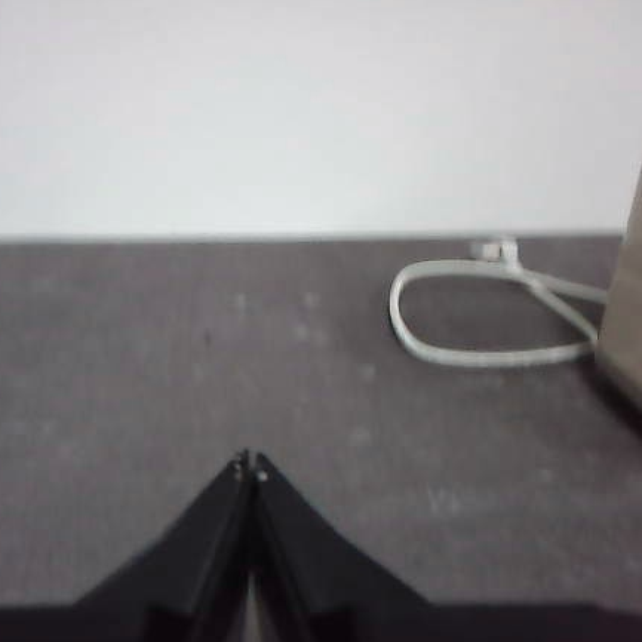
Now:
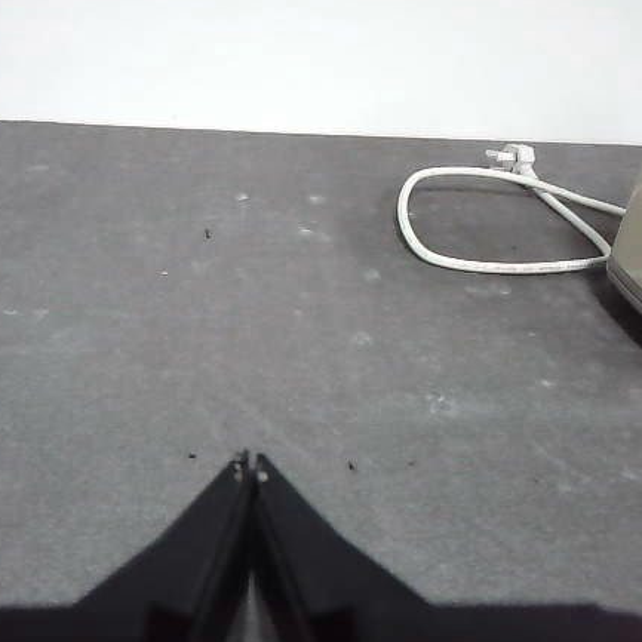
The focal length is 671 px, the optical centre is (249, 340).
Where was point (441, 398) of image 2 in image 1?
[441, 493]
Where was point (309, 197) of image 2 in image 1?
[304, 299]
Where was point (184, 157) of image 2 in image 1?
[184, 265]
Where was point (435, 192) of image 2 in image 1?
[424, 286]
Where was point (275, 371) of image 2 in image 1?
hidden
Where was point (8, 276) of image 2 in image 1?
[16, 390]
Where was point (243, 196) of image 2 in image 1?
[241, 301]
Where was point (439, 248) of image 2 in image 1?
[432, 342]
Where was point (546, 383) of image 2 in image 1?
[545, 474]
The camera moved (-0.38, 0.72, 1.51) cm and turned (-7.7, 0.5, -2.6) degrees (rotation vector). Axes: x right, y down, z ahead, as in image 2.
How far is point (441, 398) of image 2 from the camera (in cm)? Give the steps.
In image 1: (441, 493)
Lens distortion: small
Without the rotation = (441, 493) rotated by (7.7, -0.5, 2.6) degrees = (426, 408)
Parallax in x = 426 - 441 = -15 px
Pixels from centre = 426 - 249 = 177 px
Depth = (focal length · move right - pixels from centre · move ahead) / parallax = (671 · (-0.38) - 177 · 1.51) / (-15) = (-254.98 - 267.27) / (-15) = -522.25 / (-15) = 34.8 cm
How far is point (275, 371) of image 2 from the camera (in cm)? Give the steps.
In image 1: hidden, so can't triangulate
Depth ≈ 36.7 cm
